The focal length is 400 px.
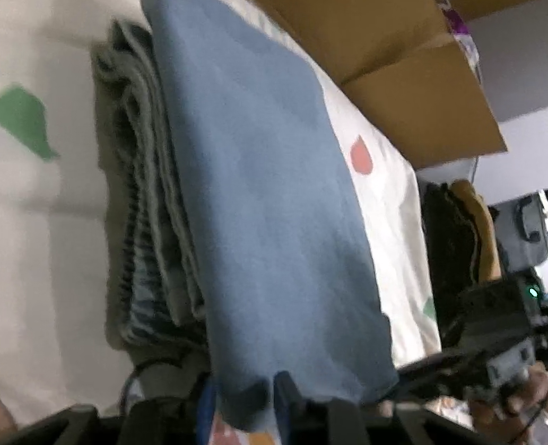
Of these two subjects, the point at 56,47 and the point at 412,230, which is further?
the point at 412,230

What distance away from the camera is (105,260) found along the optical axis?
0.173 meters

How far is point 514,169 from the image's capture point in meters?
0.806

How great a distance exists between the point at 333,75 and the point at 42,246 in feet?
1.549

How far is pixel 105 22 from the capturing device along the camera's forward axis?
8.99 inches

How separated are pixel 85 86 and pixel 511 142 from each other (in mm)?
831

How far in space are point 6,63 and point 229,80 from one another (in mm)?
125

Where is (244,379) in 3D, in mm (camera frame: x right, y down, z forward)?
(-11, 58, 137)

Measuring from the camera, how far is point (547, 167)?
78.2 cm

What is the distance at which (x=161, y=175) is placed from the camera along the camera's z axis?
17.5cm

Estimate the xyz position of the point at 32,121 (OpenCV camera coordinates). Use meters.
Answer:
(-0.121, -0.057, 0.169)

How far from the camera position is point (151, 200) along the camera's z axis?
0.563 feet

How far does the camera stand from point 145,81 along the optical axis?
0.185 metres

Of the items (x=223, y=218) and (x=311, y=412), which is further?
(x=223, y=218)

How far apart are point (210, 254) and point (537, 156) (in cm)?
90.2

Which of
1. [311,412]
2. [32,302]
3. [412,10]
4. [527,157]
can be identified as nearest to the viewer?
[311,412]

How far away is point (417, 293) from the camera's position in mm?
496

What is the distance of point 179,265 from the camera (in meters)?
0.165

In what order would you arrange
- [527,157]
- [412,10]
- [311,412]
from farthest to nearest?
1. [527,157]
2. [412,10]
3. [311,412]

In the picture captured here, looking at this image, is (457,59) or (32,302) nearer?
(32,302)

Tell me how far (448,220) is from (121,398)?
59.1 cm

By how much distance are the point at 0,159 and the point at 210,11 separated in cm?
15.3

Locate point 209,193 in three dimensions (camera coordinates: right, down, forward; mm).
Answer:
(-26, -12, 159)
